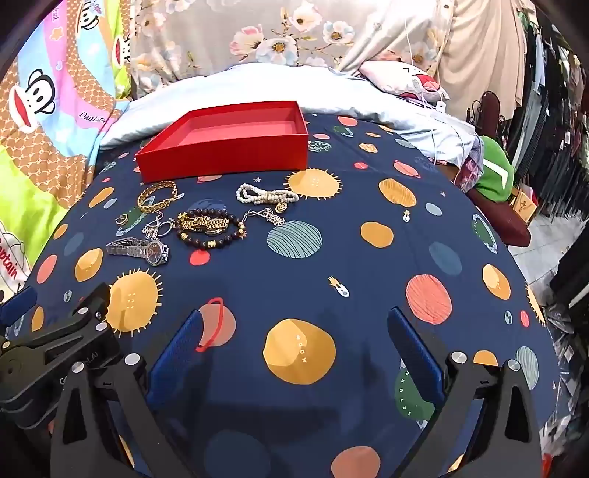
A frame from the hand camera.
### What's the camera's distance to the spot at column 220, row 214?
221 mm or so.

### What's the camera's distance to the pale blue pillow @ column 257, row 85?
681 mm or so.

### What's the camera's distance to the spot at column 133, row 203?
246 mm or so.

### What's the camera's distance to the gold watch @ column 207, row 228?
206 mm or so.

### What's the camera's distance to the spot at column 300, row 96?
536 mm or so.

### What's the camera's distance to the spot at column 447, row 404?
45 mm or so.

